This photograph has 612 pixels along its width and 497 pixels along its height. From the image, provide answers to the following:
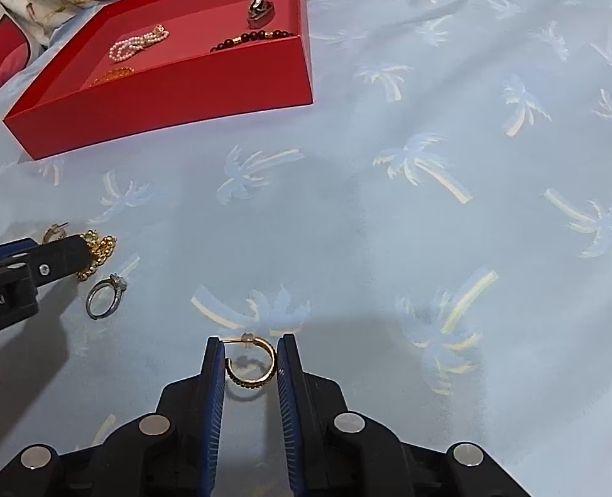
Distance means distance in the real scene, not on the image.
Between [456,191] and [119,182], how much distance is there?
198 millimetres

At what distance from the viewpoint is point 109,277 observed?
0.179 metres

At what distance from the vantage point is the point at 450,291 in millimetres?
150

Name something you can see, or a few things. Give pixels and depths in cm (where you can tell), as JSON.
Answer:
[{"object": "tray", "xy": [161, 109], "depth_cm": 23.8}, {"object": "silver ring", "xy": [105, 297]}, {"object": "thin gold hoop earring", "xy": [250, 365]}]

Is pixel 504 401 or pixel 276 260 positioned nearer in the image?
pixel 504 401

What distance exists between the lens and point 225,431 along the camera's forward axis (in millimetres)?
129

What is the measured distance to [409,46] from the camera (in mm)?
267

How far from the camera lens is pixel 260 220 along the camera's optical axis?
18.7cm

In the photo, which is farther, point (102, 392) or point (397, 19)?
point (397, 19)

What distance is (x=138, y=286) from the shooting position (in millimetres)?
174

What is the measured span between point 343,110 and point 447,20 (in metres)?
0.160

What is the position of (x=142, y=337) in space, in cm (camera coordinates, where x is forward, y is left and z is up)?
(15.7, 7.1, -3.9)

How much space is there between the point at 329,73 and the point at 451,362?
0.212 m

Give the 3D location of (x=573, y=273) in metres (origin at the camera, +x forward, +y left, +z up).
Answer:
(0.144, -0.121, -0.010)

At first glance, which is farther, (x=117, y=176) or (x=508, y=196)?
(x=117, y=176)

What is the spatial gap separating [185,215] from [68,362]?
0.096 m

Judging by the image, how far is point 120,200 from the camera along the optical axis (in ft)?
0.701

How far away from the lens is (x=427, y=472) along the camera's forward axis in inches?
2.67
